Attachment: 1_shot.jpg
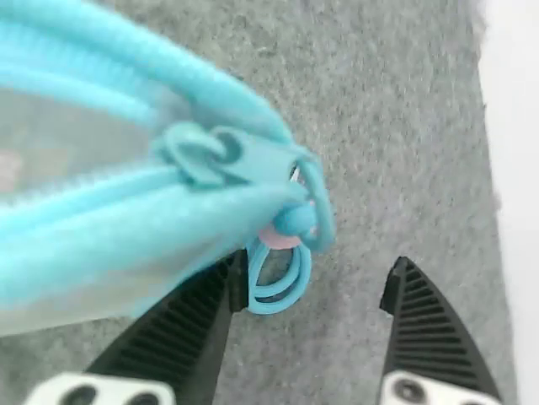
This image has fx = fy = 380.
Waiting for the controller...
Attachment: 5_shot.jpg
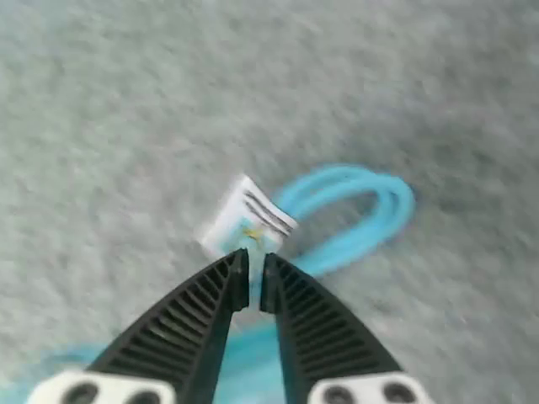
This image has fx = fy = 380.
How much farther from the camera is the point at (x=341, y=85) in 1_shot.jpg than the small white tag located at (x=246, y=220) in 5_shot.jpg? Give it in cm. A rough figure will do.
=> 4 cm
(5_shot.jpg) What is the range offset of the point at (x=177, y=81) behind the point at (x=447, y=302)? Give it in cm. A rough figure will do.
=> approximately 3 cm
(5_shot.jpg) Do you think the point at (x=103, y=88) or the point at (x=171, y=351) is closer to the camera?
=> the point at (x=171, y=351)
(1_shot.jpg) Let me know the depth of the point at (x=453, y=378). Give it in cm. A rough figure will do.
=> approximately 8 cm
